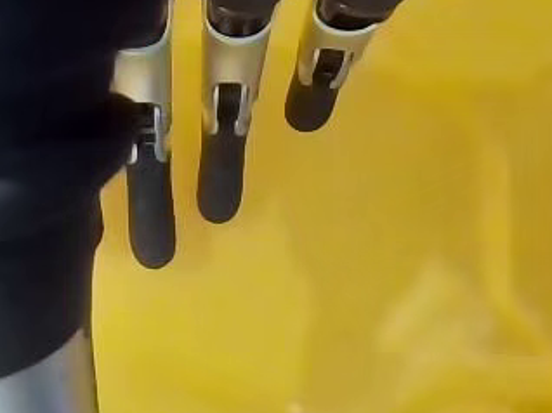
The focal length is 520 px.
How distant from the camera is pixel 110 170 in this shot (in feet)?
0.19

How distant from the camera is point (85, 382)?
64mm

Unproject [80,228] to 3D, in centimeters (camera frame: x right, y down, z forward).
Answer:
(-2.2, 0.2, 5.8)

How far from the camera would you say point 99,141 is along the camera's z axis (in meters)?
0.06

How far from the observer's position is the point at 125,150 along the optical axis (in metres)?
0.06

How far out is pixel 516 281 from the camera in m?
0.25

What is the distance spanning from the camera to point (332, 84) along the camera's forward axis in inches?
5.74

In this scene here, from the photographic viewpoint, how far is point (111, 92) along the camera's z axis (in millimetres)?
58

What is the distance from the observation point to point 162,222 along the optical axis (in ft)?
0.47

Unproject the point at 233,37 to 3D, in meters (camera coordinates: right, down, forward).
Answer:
(-0.010, -0.038, 0.121)

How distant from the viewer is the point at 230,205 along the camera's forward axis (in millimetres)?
153

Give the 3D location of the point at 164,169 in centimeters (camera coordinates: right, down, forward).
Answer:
(-3.0, -1.1, 14.2)
